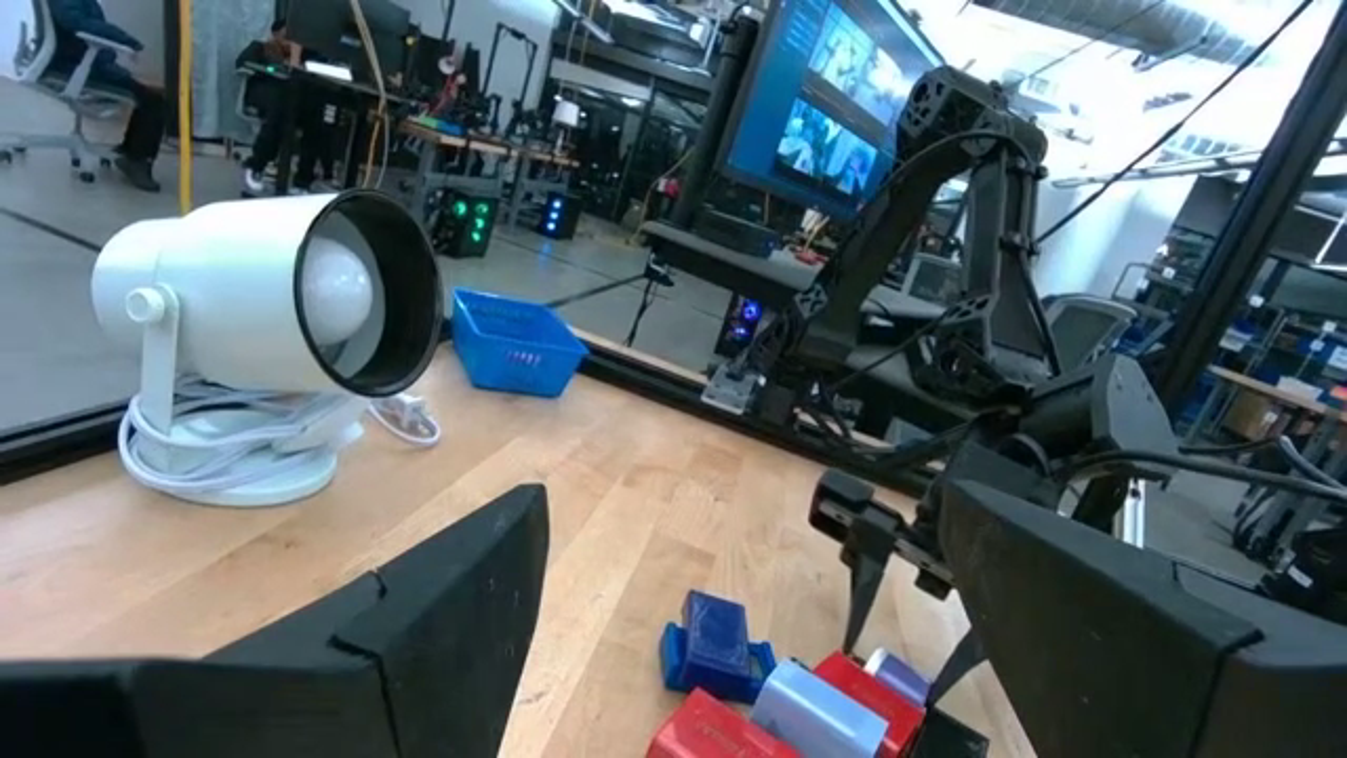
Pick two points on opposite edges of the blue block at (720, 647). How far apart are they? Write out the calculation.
Real size ~ 6.2 cm
Edges: (662, 636), (773, 658)
Apparent size = sqrt((773 - 662)**2 + (658 - 636)**2) = 113 px
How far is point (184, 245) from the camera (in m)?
0.329
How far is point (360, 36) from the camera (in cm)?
332.4
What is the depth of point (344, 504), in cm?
40.7
